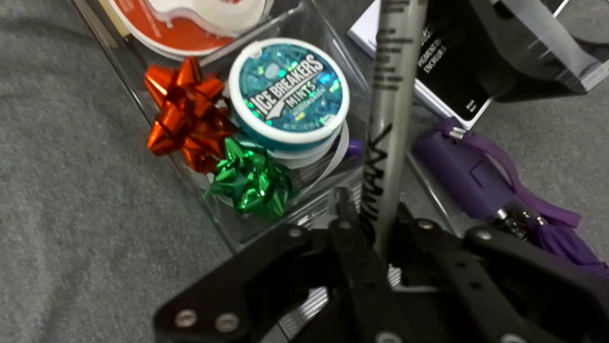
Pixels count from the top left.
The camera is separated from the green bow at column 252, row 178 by 215mm.
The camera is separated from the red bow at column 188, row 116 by 198mm.
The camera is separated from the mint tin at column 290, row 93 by 222mm.
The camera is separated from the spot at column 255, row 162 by 213mm.
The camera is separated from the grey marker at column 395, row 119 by 120mm.
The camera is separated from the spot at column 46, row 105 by 252mm.
